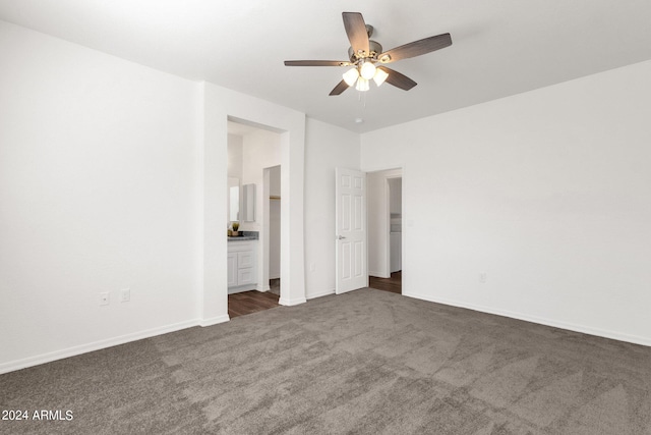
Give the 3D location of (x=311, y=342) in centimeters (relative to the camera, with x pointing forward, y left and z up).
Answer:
(303, 13, -123)

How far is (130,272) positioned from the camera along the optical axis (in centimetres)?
311

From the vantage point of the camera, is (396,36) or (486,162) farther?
(486,162)

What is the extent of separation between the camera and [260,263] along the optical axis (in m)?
5.32

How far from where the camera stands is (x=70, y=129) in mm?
2791

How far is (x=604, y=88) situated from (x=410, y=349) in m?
3.41

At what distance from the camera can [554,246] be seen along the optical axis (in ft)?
11.7

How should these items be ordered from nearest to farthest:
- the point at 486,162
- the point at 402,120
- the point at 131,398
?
the point at 131,398
the point at 486,162
the point at 402,120

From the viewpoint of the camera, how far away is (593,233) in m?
3.34

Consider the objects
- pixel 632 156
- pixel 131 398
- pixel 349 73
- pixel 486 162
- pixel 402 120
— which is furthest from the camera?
pixel 402 120

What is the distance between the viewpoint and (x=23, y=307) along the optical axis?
256cm

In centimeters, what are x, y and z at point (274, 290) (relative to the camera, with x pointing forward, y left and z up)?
(531, 88, -126)

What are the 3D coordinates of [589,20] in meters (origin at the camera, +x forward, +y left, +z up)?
(2.43, -2.08, 1.54)

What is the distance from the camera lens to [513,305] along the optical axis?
153 inches

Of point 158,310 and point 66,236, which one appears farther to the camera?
point 158,310

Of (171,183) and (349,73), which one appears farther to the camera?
(171,183)

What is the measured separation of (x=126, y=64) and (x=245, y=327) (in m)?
3.00

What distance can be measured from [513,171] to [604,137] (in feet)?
2.97

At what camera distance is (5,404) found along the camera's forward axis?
6.63 ft

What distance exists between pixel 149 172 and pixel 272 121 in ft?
5.56

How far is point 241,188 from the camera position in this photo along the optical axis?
6016mm

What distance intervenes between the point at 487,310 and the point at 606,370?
1.60 meters

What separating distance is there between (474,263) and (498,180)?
115 cm
